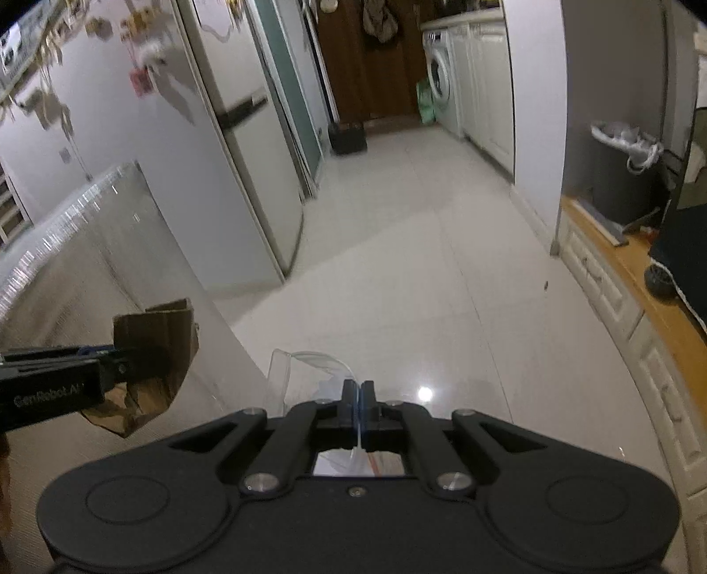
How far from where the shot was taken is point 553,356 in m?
0.833

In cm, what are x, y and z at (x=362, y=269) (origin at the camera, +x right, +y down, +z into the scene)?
(-0.1, -14.6, 127.7)

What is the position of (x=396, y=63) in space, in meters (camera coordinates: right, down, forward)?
(0.300, -2.128, 2.292)

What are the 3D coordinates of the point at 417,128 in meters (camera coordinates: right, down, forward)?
(0.469, -1.522, 2.482)

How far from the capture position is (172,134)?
82.8 centimetres

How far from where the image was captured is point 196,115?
799 millimetres

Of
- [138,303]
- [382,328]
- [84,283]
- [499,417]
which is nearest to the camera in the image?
[84,283]

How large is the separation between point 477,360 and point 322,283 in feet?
2.159

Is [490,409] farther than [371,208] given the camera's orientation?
No

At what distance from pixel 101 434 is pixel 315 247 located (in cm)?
126.5

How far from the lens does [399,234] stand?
54.88 inches

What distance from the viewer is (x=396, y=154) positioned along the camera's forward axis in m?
2.082

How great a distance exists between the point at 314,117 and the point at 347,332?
1.971m

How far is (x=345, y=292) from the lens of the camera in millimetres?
1206

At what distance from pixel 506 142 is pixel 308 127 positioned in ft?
4.097

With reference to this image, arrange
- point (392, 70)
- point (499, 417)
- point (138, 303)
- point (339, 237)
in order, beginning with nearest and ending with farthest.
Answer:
1. point (138, 303)
2. point (499, 417)
3. point (339, 237)
4. point (392, 70)

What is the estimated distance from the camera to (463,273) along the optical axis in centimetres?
114.6

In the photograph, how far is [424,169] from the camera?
1.837 m

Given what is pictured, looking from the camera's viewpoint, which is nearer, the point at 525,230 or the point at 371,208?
the point at 525,230

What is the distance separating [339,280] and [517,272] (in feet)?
2.209

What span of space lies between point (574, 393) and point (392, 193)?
1328 mm

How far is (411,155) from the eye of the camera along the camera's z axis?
204.7 centimetres

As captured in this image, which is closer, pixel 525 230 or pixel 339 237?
pixel 525 230
